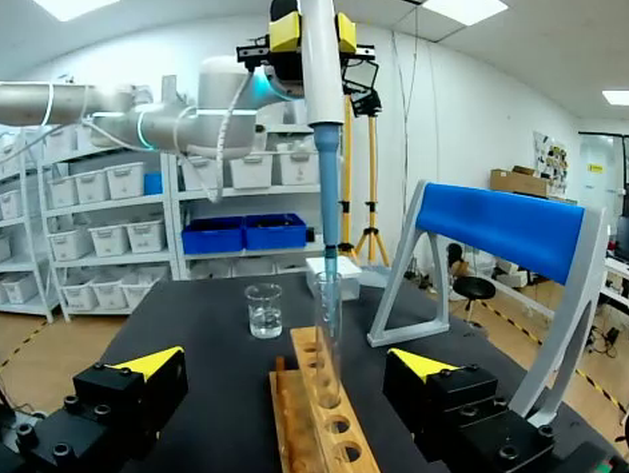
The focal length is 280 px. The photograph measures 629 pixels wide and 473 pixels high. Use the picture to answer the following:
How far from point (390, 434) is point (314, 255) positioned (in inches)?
85.84

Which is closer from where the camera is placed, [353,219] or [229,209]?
[229,209]

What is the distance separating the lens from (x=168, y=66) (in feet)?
6.316

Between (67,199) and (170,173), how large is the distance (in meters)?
0.945

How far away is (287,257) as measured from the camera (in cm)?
233.5

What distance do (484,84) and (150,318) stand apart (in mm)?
3856

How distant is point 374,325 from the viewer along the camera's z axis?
0.448 m

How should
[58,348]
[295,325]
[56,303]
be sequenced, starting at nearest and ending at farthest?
[295,325] → [58,348] → [56,303]

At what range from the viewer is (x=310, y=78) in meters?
0.157

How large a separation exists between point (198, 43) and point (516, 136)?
383.5 centimetres

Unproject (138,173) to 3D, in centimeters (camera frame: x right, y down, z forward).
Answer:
(-115.8, -44.5, 158.1)

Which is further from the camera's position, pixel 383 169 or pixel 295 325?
pixel 383 169

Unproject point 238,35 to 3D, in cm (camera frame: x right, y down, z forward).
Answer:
(-62.9, -183.5, 200.8)

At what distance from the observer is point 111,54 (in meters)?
1.732

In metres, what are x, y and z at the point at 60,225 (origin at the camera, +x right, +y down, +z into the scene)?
(-2.387, -0.159, 1.867)

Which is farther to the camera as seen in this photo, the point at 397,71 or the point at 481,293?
the point at 397,71

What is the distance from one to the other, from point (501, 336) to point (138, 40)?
3937 mm

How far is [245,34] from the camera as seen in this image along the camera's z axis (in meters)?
2.019

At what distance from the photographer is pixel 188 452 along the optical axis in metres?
0.218

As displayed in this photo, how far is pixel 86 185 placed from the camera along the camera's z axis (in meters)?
1.522

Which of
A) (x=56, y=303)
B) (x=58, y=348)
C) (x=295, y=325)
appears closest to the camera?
(x=295, y=325)

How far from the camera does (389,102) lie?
2435 mm

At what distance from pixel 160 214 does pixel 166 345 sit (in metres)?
2.024
